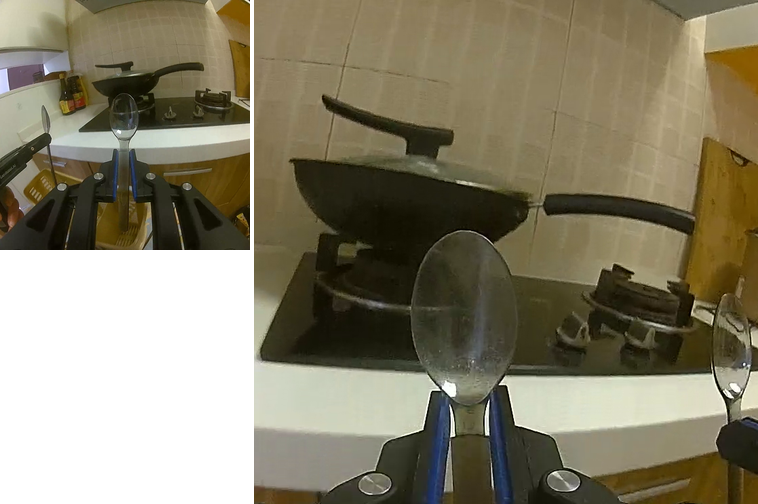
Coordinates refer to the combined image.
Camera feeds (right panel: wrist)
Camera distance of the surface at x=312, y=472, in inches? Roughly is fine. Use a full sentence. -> The estimated depth of the surface at x=312, y=472 from the camera is 9 inches.
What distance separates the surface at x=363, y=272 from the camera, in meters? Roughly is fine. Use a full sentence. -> From the lens, the surface at x=363, y=272 is about 0.52 meters away.
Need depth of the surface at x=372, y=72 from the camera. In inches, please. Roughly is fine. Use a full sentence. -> The depth of the surface at x=372, y=72 is 29 inches.
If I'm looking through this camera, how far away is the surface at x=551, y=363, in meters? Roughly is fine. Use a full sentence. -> The distance between the lens and the surface at x=551, y=363 is 0.39 meters.
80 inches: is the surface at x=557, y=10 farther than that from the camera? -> No
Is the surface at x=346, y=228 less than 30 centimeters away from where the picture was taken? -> No
